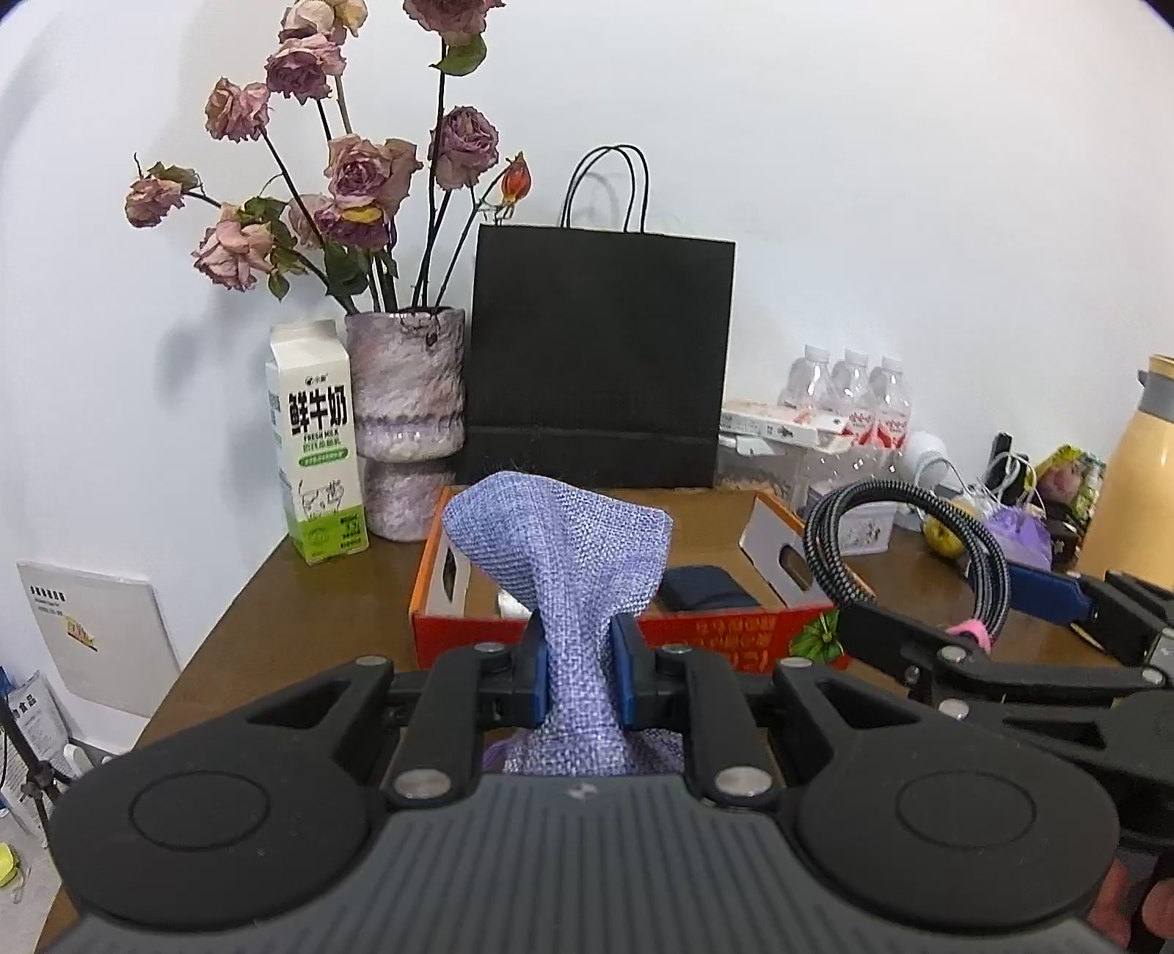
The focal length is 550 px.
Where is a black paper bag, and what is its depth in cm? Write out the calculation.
Location: (596, 336)
Edges: (467, 351), (724, 369)
Size in pixels = sqrt((724 - 467)^2 + (369 - 351)^2) = 258 px
True size: about 25.4 cm
Depth = focal length * true size / size in pixels = 550 * 25.4 / 258 = 54.1 cm
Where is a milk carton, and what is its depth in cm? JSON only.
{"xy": [307, 372], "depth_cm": 45.3}
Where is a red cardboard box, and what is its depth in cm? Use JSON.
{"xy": [739, 531], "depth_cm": 58.5}
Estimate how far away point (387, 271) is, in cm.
44.5
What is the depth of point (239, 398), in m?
0.605
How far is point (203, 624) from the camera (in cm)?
71.7
